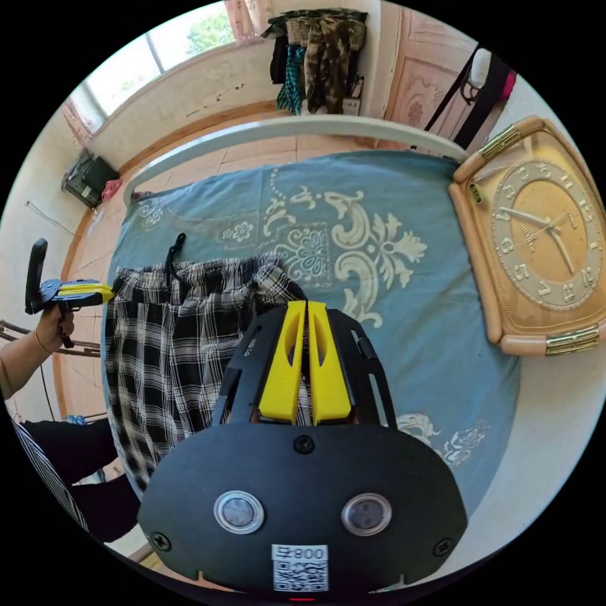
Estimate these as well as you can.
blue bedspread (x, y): column 391, row 303
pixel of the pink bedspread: No pink bedspread visible.
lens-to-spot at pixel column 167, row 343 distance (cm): 22.6
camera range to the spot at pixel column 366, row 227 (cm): 24.6
